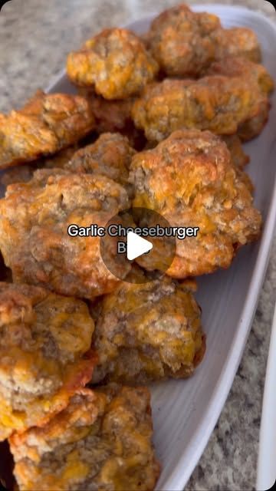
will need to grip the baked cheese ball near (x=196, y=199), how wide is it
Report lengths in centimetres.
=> 4.5 cm
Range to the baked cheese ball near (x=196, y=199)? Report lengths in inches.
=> 11.0 in
